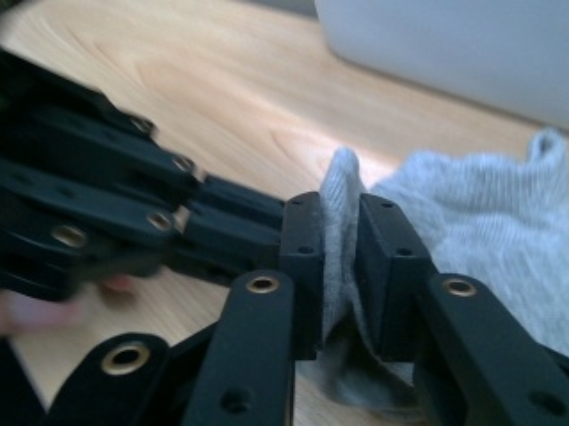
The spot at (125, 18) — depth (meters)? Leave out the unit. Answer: 0.301
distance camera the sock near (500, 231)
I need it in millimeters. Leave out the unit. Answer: 114
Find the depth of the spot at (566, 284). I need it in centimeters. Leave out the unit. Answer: 9.5
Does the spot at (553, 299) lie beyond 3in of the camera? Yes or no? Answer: Yes.
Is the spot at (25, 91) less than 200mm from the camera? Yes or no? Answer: Yes.
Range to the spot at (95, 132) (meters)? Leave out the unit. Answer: 0.122
